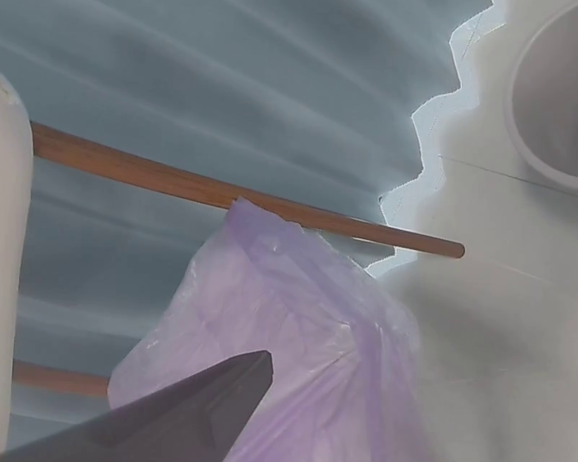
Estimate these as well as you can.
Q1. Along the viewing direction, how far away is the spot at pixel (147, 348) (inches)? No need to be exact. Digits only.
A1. 12

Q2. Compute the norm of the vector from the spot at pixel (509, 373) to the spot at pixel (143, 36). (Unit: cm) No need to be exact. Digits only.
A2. 69

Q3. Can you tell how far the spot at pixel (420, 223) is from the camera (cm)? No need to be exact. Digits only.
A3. 71

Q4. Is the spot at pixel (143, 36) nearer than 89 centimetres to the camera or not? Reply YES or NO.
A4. YES

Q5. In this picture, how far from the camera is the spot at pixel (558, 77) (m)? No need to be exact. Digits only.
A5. 0.33

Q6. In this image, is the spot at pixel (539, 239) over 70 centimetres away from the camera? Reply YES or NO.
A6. NO

